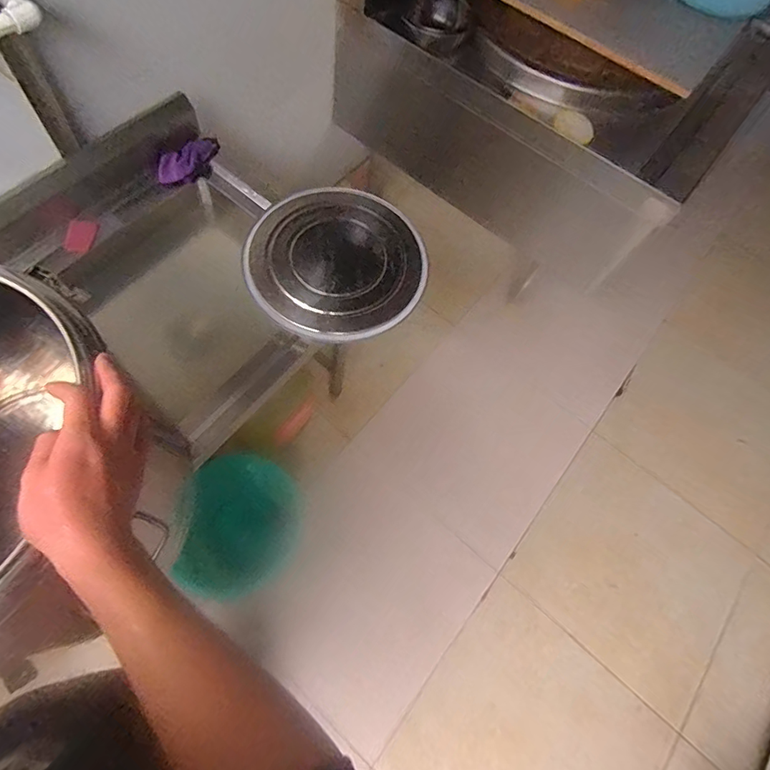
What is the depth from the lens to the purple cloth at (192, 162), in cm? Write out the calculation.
Edges: (156, 173), (219, 151)
Real size across the view: about 15.3 cm
Apparent size = sqrt((219 - 156)^2 + (173 - 151)^2) = 67 px
Focal length: about 490 px
Distance from the camera = focal length * real size / apparent size = 490 * 15.3 / 67 = 111.9 cm
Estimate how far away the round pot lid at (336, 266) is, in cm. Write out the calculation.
Edges: (242, 266), (428, 266)
Real size across the view: about 37.9 cm
Apparent size = 428 - 242 = 186 px
Distance from the camera = focal length * real size / apparent size = 490 * 37.9 / 186 = 99.8 cm
